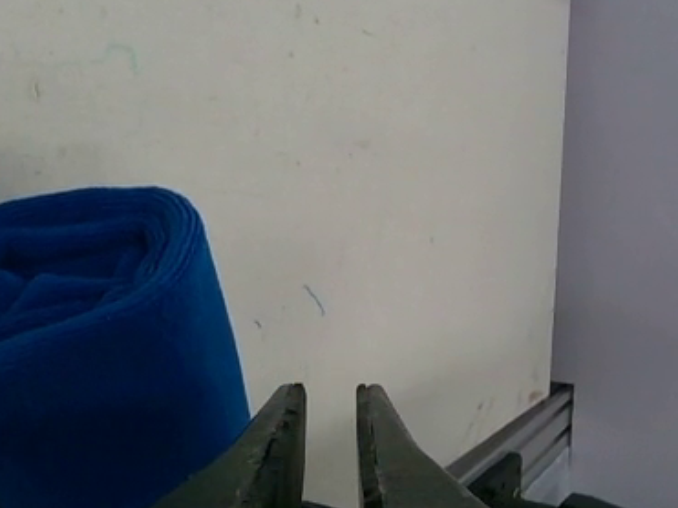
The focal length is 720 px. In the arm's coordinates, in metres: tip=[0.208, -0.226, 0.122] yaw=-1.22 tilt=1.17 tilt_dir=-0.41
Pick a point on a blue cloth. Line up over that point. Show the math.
Blue cloth: pixel (24, 373)
Going straight down, the gripper lands at: (156, 361)
Error right in the picture ~ -0.025 m
Error up in the picture ~ 0.001 m
Picture right, in the arm's axes = (cos(yaw), sin(yaw)) = (cos(-1.22), sin(-1.22)) = (0.344, -0.939)
Picture up, in the arm's axes = (-sin(yaw), cos(yaw)) = (0.939, 0.344)
Move = error right * picture right + error up * picture up = -0.025 * (0.344, -0.939) + 0.001 * (0.939, 0.344) = (-0.008, 0.024) m
Target = tip + move = (0.208, -0.226) + (-0.008, 0.024) = (0.200, -0.202) m
Distance to move = sqrt((-0.008)**2 + 0.024**2) = 0.025 m
Lined up before the move (within 0.02 m)? 0.025 >= 0.02, so no
